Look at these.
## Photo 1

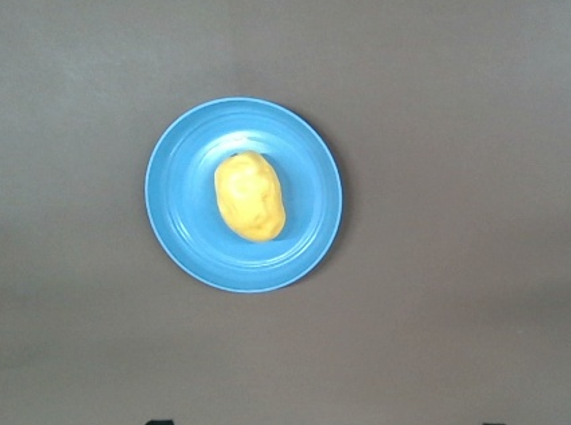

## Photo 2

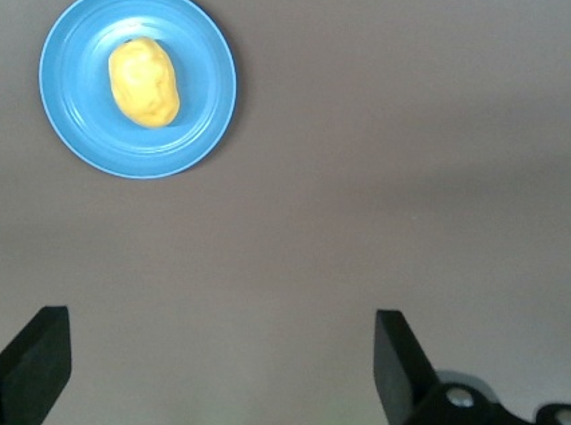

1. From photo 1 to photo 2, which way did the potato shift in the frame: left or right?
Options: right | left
left
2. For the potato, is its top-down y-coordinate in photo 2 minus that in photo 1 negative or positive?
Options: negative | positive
negative
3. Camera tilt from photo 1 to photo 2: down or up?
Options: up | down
down
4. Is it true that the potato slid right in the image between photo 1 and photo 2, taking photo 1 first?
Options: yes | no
no
